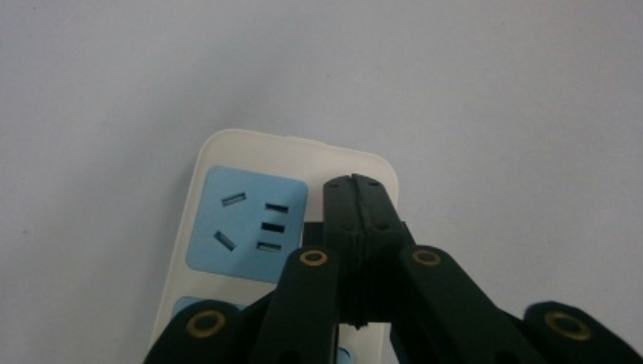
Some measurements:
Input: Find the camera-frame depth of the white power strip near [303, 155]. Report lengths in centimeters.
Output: 11.6cm
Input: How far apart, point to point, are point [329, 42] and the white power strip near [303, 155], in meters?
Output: 0.072m
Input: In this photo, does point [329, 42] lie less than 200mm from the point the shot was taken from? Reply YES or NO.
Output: YES
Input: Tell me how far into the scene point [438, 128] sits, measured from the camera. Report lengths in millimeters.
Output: 154mm
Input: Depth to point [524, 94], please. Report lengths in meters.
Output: 0.161m
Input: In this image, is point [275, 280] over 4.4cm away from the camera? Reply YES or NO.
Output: YES
